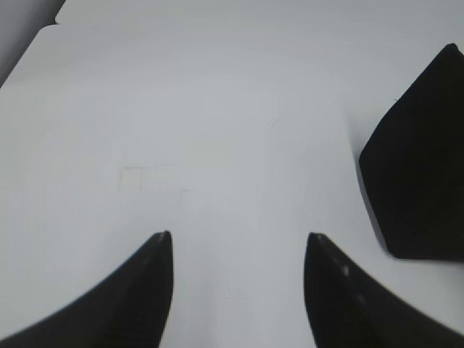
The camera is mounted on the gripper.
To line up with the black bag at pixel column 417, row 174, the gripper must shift right.
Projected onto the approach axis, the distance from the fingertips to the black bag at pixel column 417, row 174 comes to 6.7 in.
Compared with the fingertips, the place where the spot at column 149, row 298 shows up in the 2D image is lower.
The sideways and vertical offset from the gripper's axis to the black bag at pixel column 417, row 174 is 5.7 in to the right and 1.5 in down.
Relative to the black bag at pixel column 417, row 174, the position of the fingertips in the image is lower.
